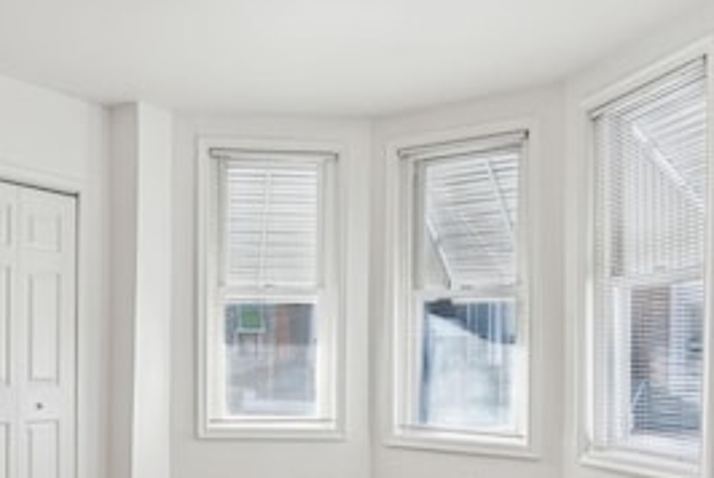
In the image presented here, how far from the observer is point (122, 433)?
4642 mm

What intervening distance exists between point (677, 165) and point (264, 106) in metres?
2.17

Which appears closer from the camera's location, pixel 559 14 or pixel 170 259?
pixel 559 14

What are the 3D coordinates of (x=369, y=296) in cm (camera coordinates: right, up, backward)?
(5, -34, -508)

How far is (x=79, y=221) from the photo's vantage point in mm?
4703

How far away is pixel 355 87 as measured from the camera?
15.3 feet

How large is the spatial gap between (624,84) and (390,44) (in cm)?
106

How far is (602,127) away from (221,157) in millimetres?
2100

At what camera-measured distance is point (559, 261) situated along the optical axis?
14.9ft

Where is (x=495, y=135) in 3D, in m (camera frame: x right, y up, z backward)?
(0.71, 0.53, -4.89)

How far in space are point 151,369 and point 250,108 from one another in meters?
1.58

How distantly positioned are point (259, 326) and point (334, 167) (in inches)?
40.5

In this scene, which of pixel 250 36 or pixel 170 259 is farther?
pixel 170 259

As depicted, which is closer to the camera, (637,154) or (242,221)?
(637,154)

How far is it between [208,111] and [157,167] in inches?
17.7

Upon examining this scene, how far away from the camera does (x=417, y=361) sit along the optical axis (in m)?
5.02

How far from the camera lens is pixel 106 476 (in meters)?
4.67

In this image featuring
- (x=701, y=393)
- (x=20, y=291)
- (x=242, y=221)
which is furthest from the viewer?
(x=242, y=221)

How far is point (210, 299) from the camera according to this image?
505 cm

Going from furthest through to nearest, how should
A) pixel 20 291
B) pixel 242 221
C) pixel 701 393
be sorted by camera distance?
pixel 242 221
pixel 20 291
pixel 701 393

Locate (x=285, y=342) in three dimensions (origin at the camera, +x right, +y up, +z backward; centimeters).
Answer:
(-43, -62, -511)

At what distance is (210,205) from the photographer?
5134mm

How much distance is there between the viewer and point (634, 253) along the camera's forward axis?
4188mm
